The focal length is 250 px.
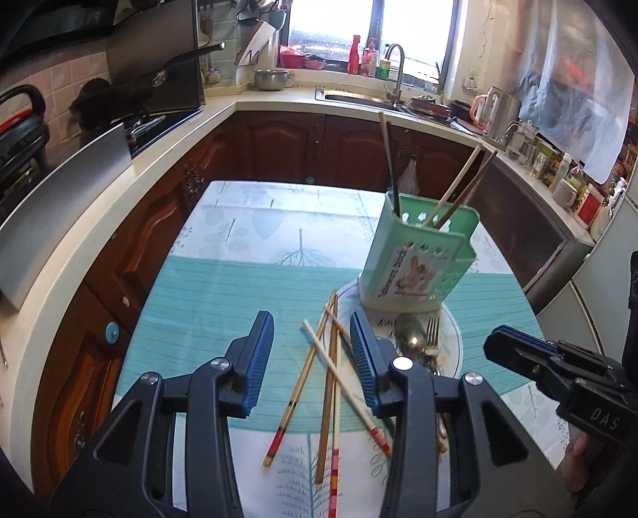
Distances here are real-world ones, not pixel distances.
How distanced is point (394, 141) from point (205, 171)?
795 mm

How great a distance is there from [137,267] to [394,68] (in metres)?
1.760

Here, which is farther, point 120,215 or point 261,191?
point 261,191

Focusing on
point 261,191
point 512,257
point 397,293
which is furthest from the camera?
point 512,257

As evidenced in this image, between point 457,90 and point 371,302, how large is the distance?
74.51 inches

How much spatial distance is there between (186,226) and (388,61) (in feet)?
5.293

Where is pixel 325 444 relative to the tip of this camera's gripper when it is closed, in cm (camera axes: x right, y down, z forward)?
(1.2, 16.0, 6.5)

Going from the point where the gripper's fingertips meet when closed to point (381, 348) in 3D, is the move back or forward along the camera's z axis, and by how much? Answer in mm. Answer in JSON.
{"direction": "back", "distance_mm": 37}

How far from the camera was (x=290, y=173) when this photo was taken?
110.2 centimetres

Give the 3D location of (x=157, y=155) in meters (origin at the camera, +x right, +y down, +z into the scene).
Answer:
(-0.357, -0.225, 0.448)

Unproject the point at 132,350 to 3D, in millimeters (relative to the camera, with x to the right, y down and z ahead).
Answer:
(-241, 128, 243)

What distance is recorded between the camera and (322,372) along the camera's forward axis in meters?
0.260

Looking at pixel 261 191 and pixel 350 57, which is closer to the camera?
pixel 261 191

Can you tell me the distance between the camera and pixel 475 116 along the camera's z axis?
3.735 feet

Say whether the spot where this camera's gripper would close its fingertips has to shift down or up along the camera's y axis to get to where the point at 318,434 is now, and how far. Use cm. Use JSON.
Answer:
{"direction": "down", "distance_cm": 15.3}

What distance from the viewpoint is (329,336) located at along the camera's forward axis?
29.4 centimetres

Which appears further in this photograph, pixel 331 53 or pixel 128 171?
pixel 331 53

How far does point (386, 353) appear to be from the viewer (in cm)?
9.0

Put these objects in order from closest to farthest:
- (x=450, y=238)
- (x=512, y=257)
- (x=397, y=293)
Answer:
(x=450, y=238)
(x=397, y=293)
(x=512, y=257)

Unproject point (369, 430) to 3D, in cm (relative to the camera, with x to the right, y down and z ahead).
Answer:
(5.9, 19.0, 20.9)

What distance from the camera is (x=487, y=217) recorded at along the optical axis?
3.130ft

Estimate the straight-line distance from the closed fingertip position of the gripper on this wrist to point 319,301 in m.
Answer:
0.207

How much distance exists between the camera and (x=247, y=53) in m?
0.836

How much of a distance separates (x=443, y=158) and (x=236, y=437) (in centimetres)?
127.8

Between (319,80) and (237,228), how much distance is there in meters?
1.344

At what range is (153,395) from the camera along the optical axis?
0.059 metres

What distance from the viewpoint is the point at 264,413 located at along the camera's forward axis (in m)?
0.219
